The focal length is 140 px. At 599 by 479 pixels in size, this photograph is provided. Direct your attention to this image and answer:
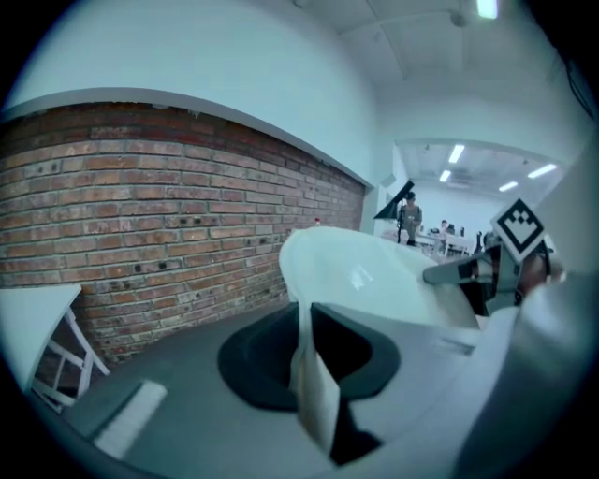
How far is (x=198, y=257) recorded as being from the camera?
550 mm

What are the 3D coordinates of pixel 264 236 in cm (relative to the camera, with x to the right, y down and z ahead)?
(-20.9, 0.7, 79.4)

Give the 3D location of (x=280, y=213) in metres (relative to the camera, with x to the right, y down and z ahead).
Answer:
(-0.125, -0.130, 0.846)

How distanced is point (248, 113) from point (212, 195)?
1.235 ft

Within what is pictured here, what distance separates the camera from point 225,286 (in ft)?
2.175

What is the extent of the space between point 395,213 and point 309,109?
785mm

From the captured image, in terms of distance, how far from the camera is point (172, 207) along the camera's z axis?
0.439m

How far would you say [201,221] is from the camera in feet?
1.761

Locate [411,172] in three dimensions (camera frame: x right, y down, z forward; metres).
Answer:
(4.194, -2.374, 4.287)

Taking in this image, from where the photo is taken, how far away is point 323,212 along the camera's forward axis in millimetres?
1171

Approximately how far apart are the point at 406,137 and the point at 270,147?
1.828m

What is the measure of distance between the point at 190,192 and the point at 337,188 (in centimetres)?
114.6

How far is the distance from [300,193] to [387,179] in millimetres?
1413

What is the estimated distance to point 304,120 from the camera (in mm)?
659

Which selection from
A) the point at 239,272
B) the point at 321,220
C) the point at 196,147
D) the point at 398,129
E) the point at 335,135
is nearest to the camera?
the point at 196,147

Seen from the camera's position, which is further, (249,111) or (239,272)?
(239,272)

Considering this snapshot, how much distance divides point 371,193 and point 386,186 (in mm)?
341

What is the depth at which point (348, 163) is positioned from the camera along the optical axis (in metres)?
1.078

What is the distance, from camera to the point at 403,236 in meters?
1.950

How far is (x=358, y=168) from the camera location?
124.0 centimetres

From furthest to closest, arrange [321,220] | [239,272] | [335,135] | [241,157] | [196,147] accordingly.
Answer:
[321,220] > [335,135] > [239,272] > [241,157] > [196,147]

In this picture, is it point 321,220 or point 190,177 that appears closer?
point 190,177

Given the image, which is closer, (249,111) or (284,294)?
(249,111)
